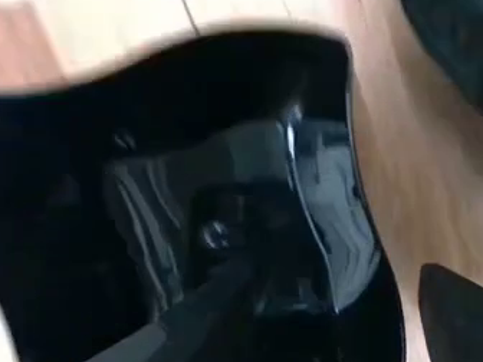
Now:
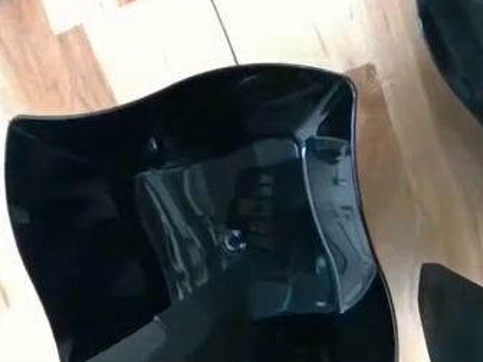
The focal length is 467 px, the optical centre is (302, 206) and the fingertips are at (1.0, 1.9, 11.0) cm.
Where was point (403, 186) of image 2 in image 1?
[378, 172]
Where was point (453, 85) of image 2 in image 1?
[434, 54]
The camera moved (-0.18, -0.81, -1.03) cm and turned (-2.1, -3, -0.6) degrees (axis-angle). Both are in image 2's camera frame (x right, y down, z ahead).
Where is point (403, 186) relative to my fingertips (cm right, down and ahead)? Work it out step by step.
Match in image 1: (378, 172)
Lens distortion: small
Without the rotation = (378, 172) rotated by (2.1, 3, 0.6) degrees = (404, 155)
Disparity in y = 155 - 186 = -31 px
Pixels from centre = 155 - 206 = -51 px
Depth = (focal length × move down - pixels from centre × move ahead) / disparity = (467 × (-0.81) - (-51) × (-1.03)) / (-31) = (-378.27 - 52.53) / (-31) = -430.8 / (-31) = 13.9 cm
Right of the camera = (x - centre x) × depth / focal length = (403 - 302) × 13.9 / 467 = 3.0 cm
Down from the camera = (y - centre y) × depth / focal length = (186 - 206) × 13.9 / 467 = -0.6 cm
From the fingertips = (right, down, depth) - fingertips = (3.0, -0.6, 13.9) - (1.0, 1.9, 11.0) = (2.0, -2.5, 2.9) cm
Between the fingers? no
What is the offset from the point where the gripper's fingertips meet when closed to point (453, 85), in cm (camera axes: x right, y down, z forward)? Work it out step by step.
Match in image 1: (434, 54)
Lens distortion: small
Without the rotation = (434, 54) rotated by (2.1, 3, 0.6) degrees = (464, 34)
Disparity in y = 34 - 85 = -51 px
Pixels from centre = 34 - 206 = -172 px
Depth = (focal length × move down - pixels from centre × move ahead) / disparity = (467 × (-0.81) - (-172) × (-1.03)) / (-51) = (-378.27 - 177.16) / (-51) = -555.43 / (-51) = 10.9 cm
Right of the camera = (x - centre x) × depth / focal length = (453 - 302) × 10.9 / 467 = 3.5 cm
Down from the camera = (y - centre y) × depth / focal length = (85 - 206) × 10.9 / 467 = -2.8 cm
From the fingertips = (right, down, depth) - fingertips = (3.5, -2.8, 10.9) - (1.0, 1.9, 11.0) = (2.5, -4.7, -0.1) cm
Between the fingers? no
